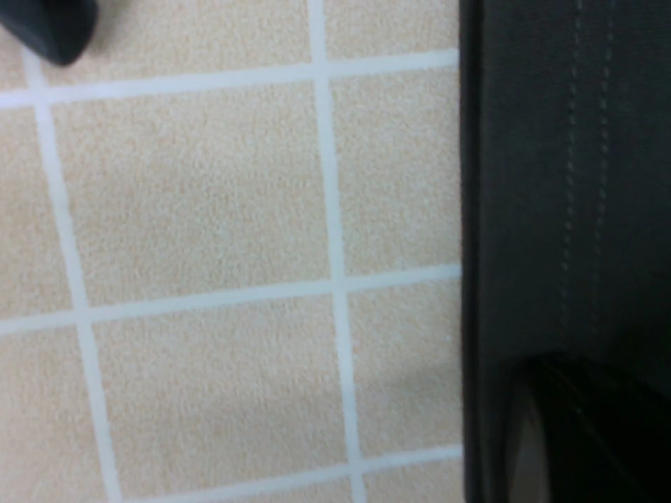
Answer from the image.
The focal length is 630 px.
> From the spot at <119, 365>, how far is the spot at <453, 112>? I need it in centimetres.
7.4
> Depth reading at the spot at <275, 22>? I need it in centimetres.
10.0
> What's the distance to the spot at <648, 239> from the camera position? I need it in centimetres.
11.6
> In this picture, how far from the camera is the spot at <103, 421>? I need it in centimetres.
11.5
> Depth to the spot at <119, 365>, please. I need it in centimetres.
11.3
